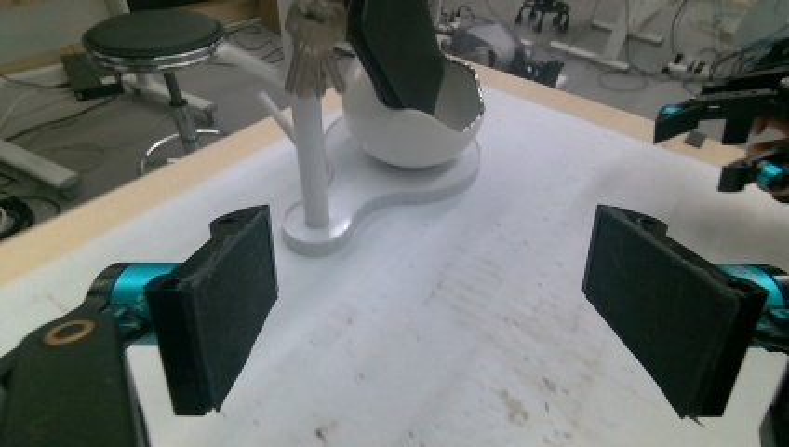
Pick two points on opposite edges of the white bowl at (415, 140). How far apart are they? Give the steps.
Actual size ≈ 12.9 cm
Edges: (345, 117), (483, 111)
Apparent size = √((483 - 345)² + (117 - 111)²) = 138 px
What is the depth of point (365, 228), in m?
0.350
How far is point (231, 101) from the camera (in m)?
1.769
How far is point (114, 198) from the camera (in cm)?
38.4
